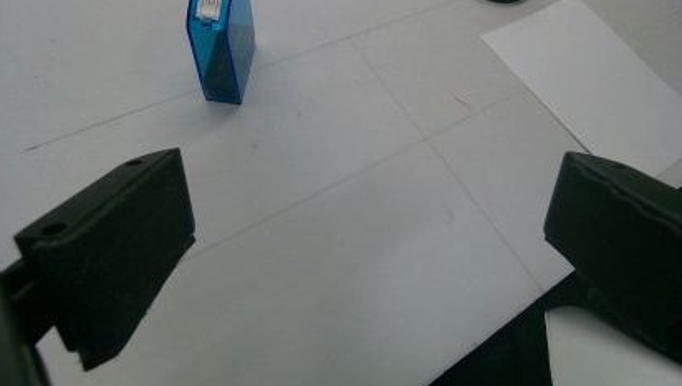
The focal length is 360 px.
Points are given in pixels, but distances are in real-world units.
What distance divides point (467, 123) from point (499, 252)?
0.08 m

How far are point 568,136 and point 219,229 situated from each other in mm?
225

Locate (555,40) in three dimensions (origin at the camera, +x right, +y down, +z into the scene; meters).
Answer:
(0.165, -0.117, 0.273)

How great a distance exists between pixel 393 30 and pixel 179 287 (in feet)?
0.70

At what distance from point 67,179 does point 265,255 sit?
106 millimetres

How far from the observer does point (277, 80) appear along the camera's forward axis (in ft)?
0.73

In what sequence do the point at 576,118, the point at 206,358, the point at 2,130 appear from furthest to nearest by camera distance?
the point at 576,118
the point at 2,130
the point at 206,358

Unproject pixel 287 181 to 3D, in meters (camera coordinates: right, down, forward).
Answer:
(-0.029, -0.006, 0.195)

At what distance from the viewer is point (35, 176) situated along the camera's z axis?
17.8cm

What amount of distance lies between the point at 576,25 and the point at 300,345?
12.37 inches

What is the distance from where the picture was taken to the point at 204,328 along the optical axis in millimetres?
159

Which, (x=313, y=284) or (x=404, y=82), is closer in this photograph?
(x=313, y=284)

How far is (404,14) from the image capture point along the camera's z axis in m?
0.26

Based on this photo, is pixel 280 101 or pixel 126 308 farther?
pixel 280 101

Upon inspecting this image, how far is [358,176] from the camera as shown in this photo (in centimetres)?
20.2

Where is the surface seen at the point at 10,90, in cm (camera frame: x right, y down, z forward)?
(-17.9, -5.6, 19.6)

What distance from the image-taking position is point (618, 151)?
0.769 ft

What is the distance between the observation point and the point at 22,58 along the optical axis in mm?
205

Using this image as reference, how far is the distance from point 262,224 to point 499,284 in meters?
0.13

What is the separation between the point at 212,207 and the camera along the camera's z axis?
0.18m

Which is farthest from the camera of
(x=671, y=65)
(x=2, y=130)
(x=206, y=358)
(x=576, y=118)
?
(x=671, y=65)

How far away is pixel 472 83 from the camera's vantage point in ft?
0.80

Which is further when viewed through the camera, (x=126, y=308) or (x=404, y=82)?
(x=404, y=82)
